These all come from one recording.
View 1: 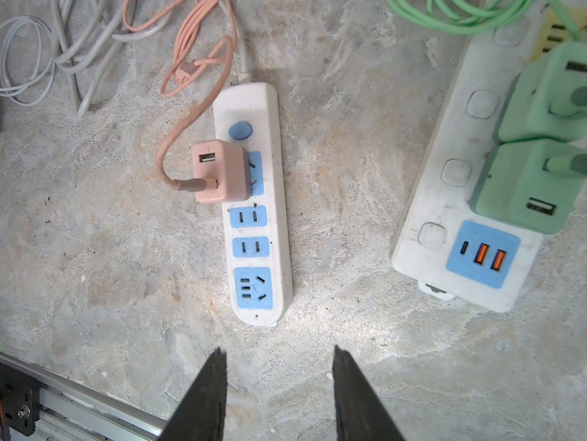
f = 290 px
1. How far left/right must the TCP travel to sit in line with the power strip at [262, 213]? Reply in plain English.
Roughly 0.018 m left for the power strip at [262, 213].
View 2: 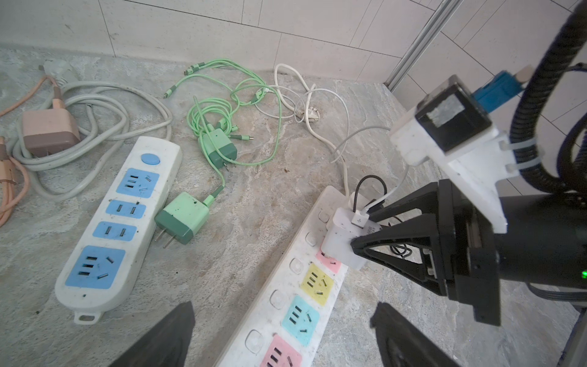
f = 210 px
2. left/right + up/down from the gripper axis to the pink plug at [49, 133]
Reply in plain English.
Jog 0.261 m left and 0.040 m up.
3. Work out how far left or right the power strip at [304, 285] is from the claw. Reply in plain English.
About 0.022 m right, I think.
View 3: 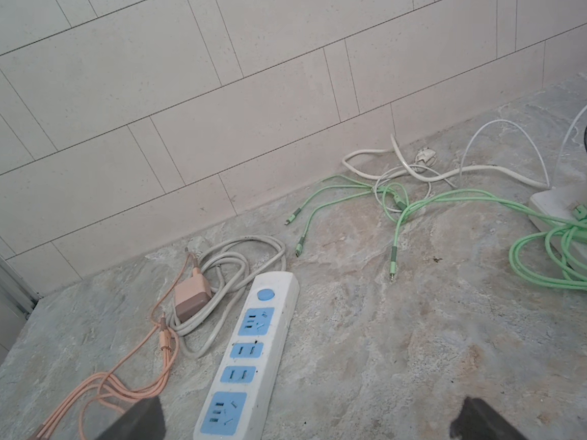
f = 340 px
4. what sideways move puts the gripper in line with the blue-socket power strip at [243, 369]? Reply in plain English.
I'd say 0.062 m left.
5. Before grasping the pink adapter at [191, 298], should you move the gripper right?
Nope.
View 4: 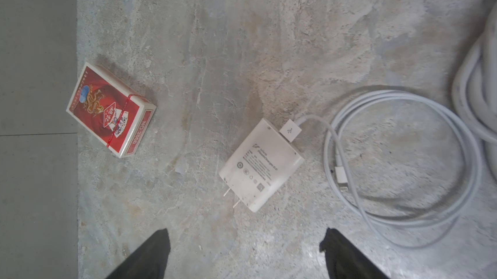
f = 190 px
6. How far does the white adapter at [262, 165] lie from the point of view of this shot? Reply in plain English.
0.154 m, roughly.
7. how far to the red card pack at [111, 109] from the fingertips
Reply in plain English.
About 0.184 m straight-line.
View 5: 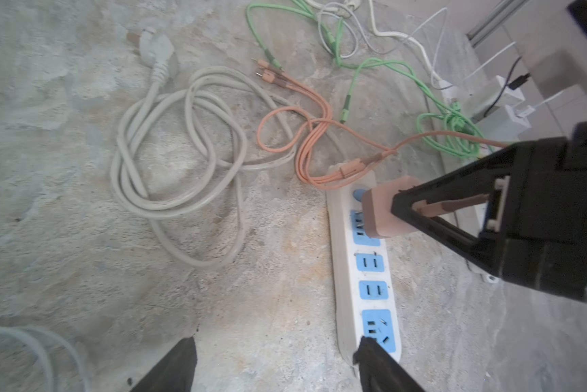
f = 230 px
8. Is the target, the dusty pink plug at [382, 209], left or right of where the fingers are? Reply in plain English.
Easy: right.
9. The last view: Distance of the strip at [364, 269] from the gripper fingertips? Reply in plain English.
0.142 m.
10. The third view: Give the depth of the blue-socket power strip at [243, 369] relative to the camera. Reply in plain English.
The blue-socket power strip at [243, 369] sits about 0.313 m away.
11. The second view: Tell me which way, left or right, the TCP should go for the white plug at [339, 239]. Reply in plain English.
Right for the white plug at [339, 239].
